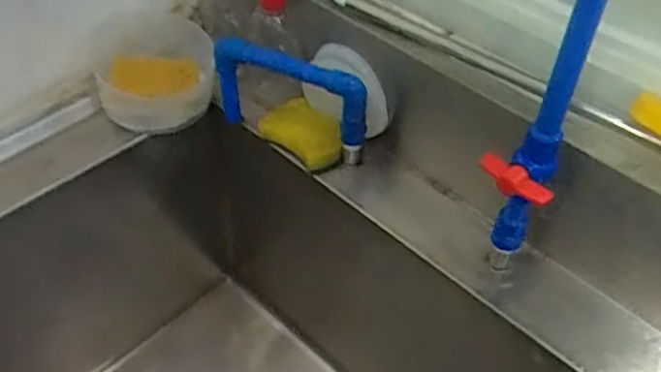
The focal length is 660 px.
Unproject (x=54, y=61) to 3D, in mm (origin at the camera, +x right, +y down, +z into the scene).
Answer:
(-296, -134, 705)

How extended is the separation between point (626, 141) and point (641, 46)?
0.10 metres

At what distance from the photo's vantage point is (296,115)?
762mm

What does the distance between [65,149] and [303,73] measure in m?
0.28

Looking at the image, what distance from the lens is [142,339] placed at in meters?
1.00

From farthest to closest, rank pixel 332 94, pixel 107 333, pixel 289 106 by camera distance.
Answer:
pixel 107 333, pixel 289 106, pixel 332 94

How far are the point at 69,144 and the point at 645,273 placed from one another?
0.60m

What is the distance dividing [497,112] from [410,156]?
134 mm

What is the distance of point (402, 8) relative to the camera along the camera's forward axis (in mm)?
735

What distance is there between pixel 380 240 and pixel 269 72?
34.9cm

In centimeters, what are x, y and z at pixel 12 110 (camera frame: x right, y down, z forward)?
(-33.2, -7.8, 68.4)

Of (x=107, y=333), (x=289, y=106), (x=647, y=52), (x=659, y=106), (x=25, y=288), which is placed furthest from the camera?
(x=107, y=333)

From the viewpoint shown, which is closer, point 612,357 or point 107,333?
point 612,357

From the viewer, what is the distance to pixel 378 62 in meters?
0.65

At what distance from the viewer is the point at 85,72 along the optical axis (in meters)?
0.73

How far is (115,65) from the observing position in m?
0.73

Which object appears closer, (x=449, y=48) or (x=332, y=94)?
(x=449, y=48)

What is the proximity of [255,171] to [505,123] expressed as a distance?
354 millimetres

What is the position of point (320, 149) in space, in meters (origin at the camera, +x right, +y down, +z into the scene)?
(-0.011, -0.041, 0.734)

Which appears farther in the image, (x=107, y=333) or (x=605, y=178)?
(x=107, y=333)

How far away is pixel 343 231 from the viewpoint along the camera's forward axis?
940 millimetres

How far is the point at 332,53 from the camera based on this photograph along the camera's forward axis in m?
0.71

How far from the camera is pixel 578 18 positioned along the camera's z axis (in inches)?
17.68
